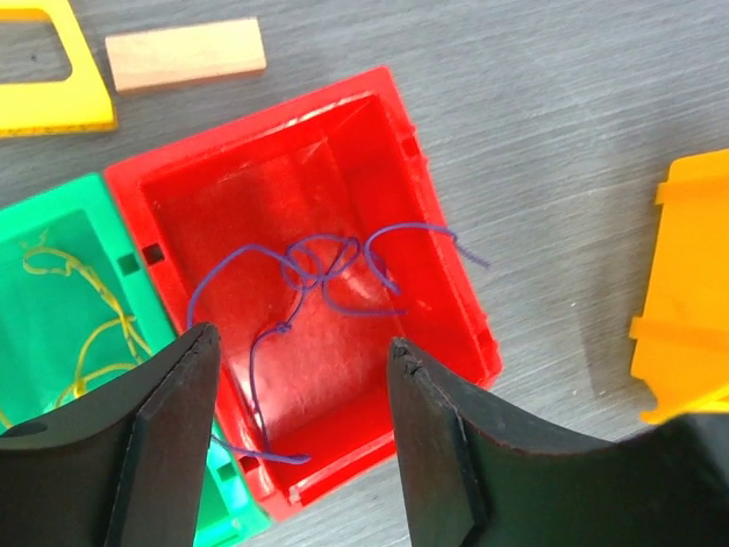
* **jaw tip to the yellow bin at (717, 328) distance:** 25.8 centimetres.
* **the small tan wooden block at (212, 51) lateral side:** Left.
